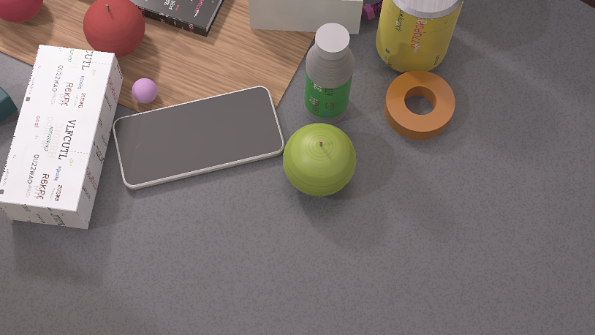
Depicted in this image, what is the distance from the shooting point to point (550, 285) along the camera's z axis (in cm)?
78.5

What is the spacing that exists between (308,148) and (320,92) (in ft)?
0.188

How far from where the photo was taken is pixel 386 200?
81.5 cm

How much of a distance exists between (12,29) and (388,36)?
1.284 ft

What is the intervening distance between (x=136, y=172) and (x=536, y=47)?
1.415 ft

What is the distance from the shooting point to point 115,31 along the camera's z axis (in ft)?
2.706

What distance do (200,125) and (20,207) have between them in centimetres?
18.7

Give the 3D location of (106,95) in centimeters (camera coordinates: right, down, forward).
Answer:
(-18.3, -6.9, 80.5)

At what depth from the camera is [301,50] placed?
0.877 m

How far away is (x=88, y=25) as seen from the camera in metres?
0.830

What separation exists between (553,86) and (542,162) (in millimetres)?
87

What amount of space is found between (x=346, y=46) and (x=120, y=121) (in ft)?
0.805

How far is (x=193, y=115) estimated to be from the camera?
2.745 ft

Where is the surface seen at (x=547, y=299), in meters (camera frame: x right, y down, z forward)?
(0.229, 0.121, 0.779)

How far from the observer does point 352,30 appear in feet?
2.885

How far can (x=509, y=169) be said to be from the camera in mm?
830

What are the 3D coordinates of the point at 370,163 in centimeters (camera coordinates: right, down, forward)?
(7.2, -0.4, 83.1)

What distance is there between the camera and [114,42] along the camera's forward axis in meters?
0.830
